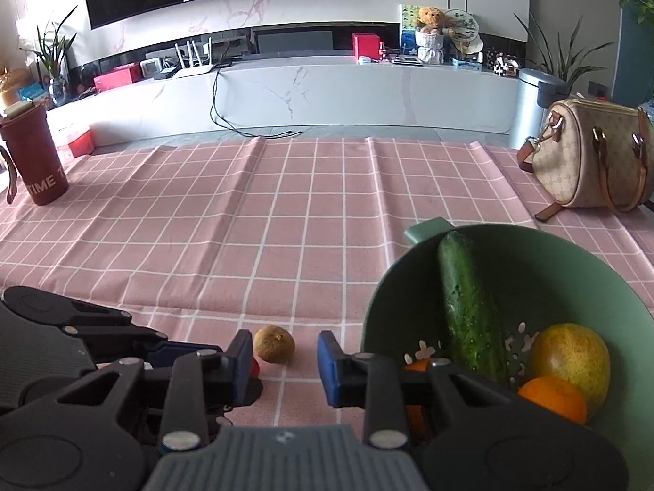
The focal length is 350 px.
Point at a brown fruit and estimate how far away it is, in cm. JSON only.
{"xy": [273, 344], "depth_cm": 22.1}
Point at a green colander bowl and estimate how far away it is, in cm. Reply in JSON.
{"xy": [390, 295], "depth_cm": 17.6}
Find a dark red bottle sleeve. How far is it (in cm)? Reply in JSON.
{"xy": [39, 154], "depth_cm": 41.5}
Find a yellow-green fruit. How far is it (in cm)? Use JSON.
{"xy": [572, 359], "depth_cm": 14.1}
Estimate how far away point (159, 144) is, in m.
1.62
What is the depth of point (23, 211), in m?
0.45
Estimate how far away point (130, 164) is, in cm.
51.5
